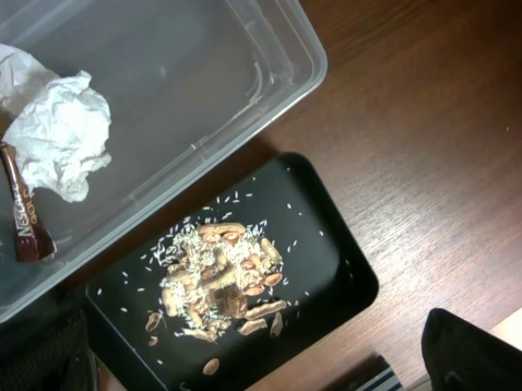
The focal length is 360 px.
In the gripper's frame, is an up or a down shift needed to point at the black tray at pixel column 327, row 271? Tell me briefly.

Go down.

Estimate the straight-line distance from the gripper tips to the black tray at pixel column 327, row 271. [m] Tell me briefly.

It's 0.318 m.

